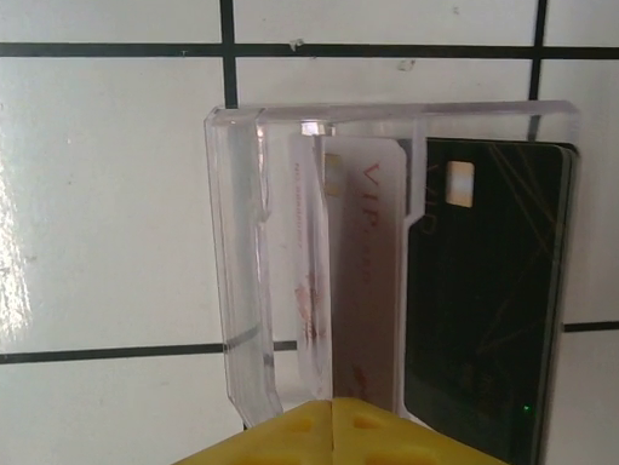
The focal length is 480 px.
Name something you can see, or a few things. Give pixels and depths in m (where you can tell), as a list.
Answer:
- clear box (238, 257)
- black card (485, 304): 0.118 m
- pale card (357, 257): 0.122 m

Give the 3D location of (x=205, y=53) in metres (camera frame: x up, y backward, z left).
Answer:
(0.055, -0.148, 0.032)

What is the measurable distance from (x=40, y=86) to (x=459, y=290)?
0.14 metres

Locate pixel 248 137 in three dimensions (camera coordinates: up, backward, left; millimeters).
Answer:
(30, -154, 19)

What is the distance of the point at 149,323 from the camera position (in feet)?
0.55

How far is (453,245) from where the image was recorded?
124 mm

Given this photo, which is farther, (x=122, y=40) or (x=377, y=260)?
(x=122, y=40)

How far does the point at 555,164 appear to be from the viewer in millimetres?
98

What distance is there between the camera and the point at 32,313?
162 mm

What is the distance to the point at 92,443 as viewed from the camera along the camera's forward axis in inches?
6.90

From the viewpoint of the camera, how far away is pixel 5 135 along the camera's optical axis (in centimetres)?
14.9

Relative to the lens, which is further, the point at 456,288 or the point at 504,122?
the point at 504,122

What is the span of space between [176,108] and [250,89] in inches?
0.94

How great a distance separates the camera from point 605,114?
0.535 ft

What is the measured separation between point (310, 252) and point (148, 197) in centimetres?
5.6

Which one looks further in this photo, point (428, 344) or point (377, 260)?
point (428, 344)

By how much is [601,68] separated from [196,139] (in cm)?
13.7

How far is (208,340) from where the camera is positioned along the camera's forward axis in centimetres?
17.0
